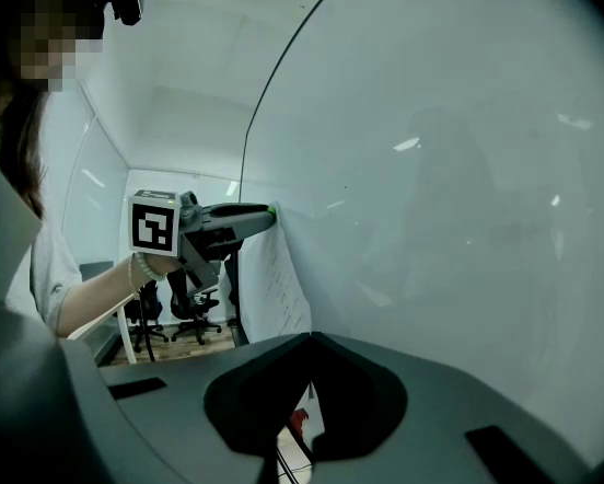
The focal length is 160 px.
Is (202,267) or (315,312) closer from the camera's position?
(315,312)

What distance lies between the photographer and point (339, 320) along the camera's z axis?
11.0 centimetres

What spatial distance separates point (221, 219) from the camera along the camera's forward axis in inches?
8.56

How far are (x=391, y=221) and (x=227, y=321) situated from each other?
3109mm

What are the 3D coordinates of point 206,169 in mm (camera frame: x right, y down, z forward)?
(-1568, -1202, 2419)

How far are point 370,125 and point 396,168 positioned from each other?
4.2cm

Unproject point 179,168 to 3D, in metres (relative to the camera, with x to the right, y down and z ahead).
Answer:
(-1.932, -1.186, 2.204)

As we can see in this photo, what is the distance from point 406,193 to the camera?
2.90 inches

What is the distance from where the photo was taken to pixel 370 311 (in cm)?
8.8

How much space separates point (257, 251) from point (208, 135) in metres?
3.088

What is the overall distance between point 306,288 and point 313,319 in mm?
29

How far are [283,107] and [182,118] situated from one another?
3211mm

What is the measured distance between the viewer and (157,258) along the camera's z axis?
18.1cm

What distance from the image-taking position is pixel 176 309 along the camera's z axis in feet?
5.831

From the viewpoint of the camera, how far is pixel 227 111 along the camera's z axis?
241.7 cm

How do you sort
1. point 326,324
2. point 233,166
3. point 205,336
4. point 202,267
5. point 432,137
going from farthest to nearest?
point 233,166, point 205,336, point 202,267, point 326,324, point 432,137

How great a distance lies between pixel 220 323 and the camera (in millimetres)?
2473

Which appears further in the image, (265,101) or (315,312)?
(265,101)

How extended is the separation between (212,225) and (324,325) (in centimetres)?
18.4

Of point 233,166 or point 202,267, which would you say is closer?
point 202,267

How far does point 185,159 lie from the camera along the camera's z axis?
222.8cm

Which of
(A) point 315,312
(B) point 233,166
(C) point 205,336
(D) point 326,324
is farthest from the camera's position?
(B) point 233,166

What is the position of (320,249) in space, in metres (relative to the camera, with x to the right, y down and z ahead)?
(0.015, 0.006, 0.140)
